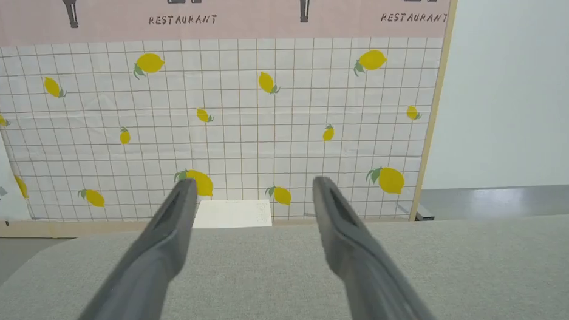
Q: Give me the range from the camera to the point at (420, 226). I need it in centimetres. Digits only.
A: 44.4
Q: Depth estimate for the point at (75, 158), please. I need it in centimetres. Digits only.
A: 81.1
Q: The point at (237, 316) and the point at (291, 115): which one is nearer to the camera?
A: point at (237, 316)
